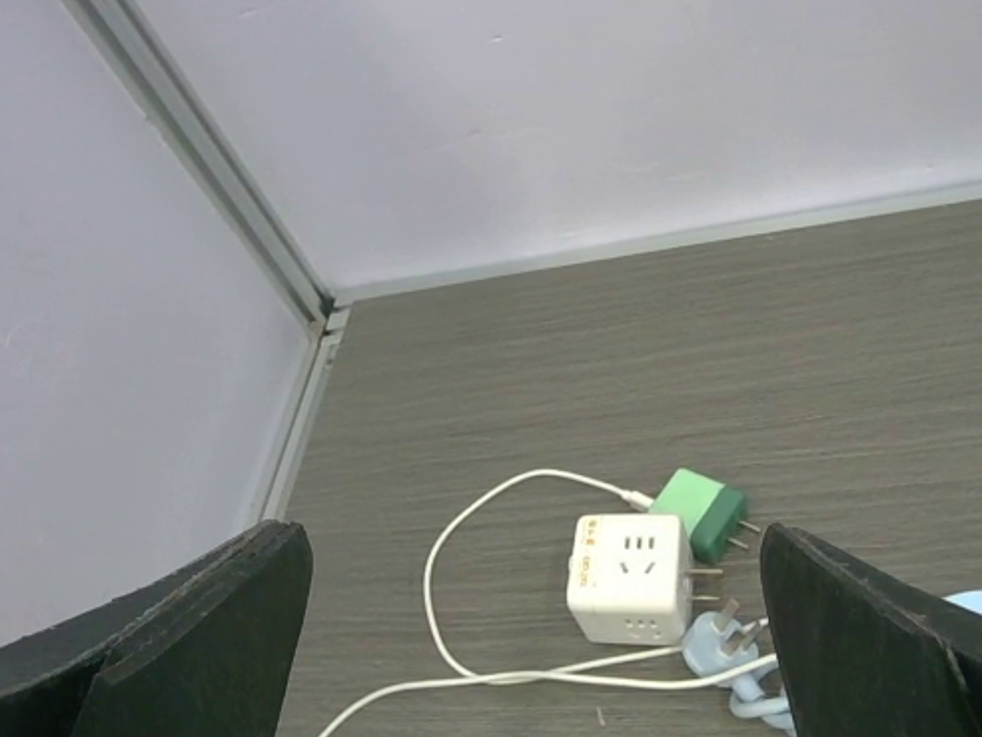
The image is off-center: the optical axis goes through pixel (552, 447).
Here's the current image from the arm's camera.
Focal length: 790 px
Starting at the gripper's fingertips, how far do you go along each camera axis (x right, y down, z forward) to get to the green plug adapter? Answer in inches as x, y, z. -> 3.7, 0.6, 11.4
